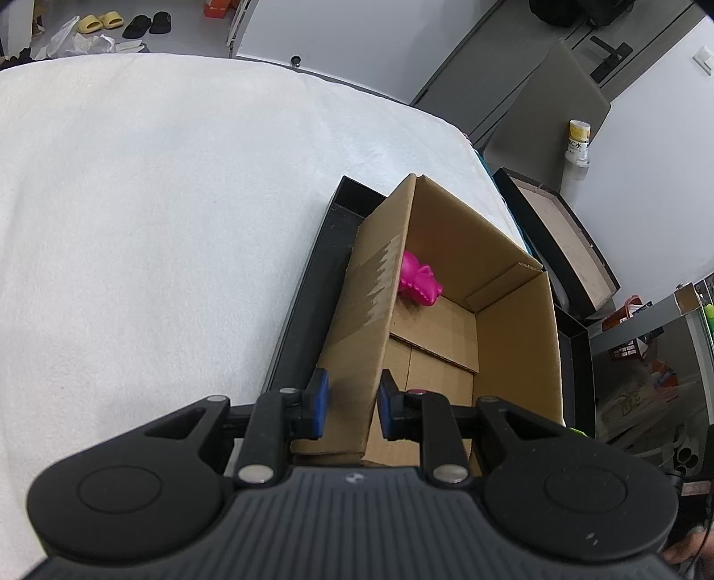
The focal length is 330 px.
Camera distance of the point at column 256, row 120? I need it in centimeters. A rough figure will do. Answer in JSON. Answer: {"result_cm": 32}
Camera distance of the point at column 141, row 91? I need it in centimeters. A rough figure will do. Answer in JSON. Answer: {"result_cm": 26}
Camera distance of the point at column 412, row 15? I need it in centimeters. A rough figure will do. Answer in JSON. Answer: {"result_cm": 98}
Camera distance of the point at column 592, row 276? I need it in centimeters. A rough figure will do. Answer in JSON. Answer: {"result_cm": 66}
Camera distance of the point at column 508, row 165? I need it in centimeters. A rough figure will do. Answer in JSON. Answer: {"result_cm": 70}
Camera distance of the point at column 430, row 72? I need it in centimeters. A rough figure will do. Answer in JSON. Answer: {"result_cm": 128}
